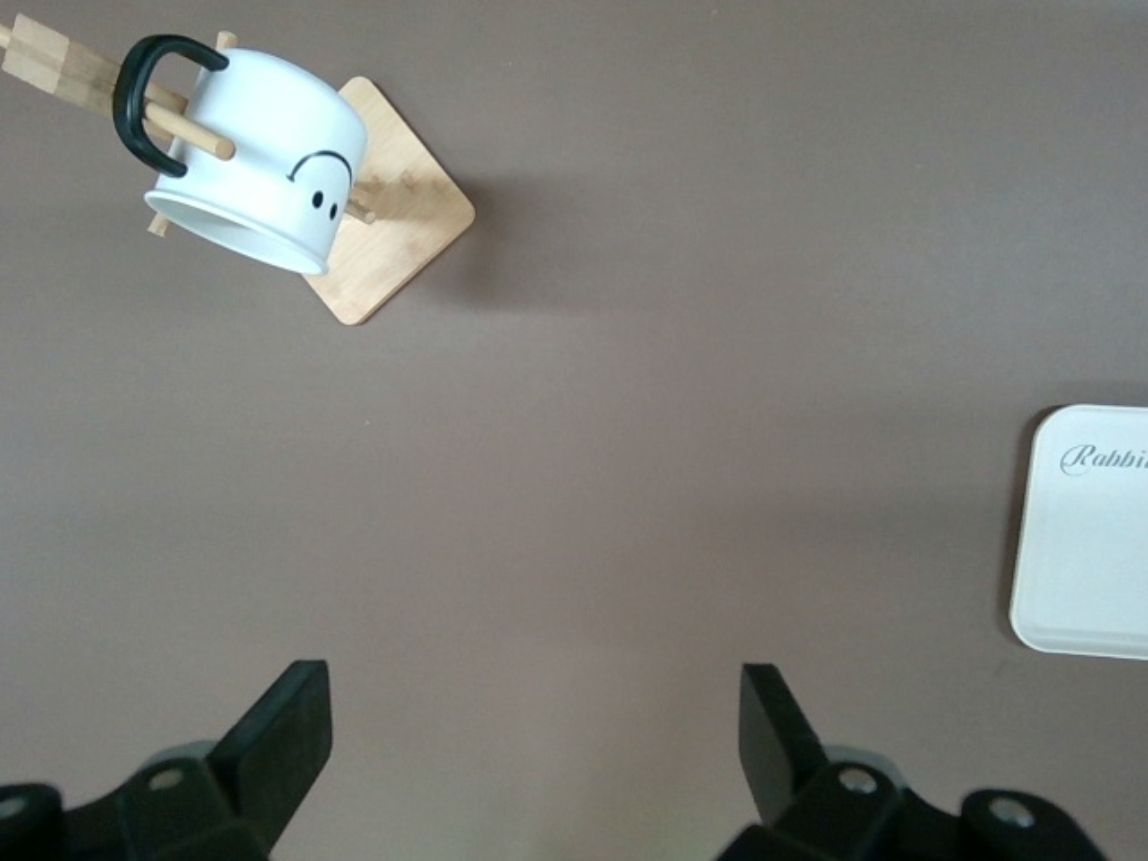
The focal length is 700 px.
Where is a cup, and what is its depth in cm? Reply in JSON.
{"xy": [269, 205], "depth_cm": 33.8}
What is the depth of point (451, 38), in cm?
59.9
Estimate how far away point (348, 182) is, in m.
0.38
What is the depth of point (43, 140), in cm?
64.9
